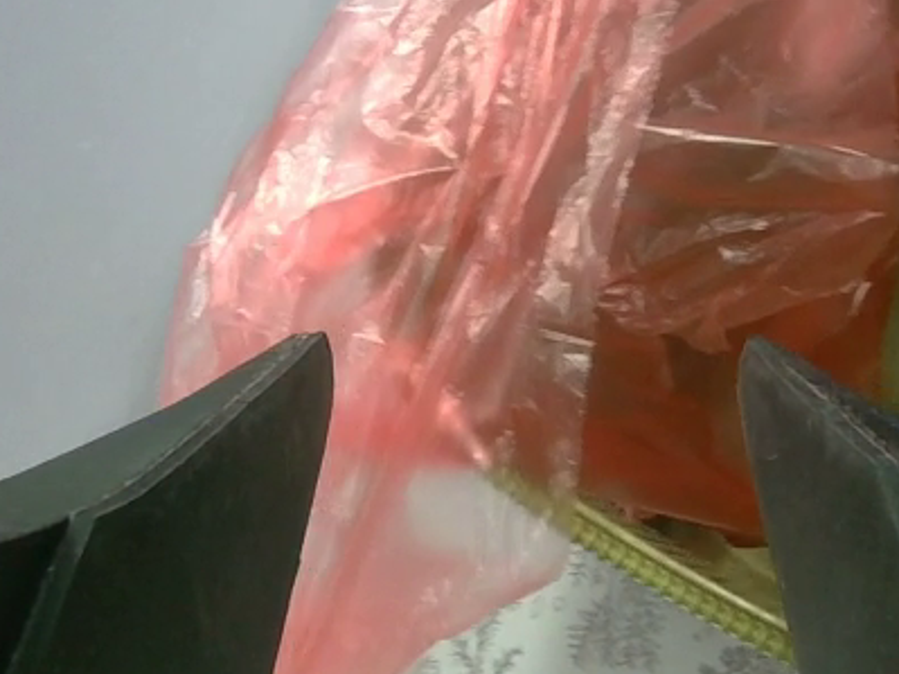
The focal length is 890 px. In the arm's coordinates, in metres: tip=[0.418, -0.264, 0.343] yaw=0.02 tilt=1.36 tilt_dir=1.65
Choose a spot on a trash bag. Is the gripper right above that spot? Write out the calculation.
Trash bag: pixel (593, 143)
Going straight down, the gripper lands at: (557, 383)
Gap right in the picture ≈ 0.011 m
Gap up in the picture ≈ 0.042 m
Picture right, in the arm's axes = (cos(yaw), sin(yaw)) = (cos(0.02), sin(0.02)) = (1.000, 0.020)
Picture up, in the arm's axes = (-sin(yaw), cos(yaw)) = (-0.020, 1.000)
Move = gap right × picture right + gap up × picture up = 0.011 × (1.000, 0.020) + 0.042 × (-0.020, 1.000) = (0.010, 0.042) m
New position = tip + move = (0.418, -0.264) + (0.010, 0.042) = (0.428, -0.222) m
Length of the move = √(0.010² + 0.042²) = 0.043 m
Lined up (within 0.02 m)? 0.043 ≥ 0.02, so no
